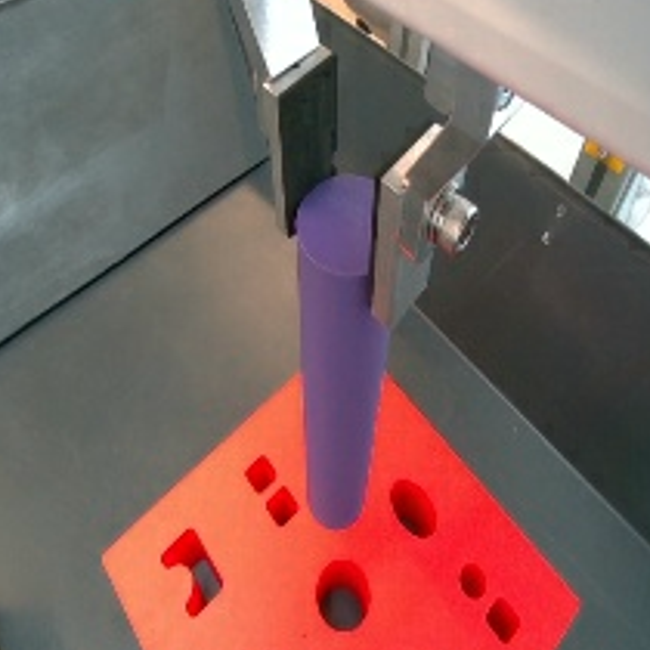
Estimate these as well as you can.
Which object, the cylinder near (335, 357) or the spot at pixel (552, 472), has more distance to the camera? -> spot at pixel (552, 472)
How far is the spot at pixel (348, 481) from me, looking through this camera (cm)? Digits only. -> 22.5
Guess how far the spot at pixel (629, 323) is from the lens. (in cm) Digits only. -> 34.7
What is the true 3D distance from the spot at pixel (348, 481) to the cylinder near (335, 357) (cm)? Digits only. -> 7.7
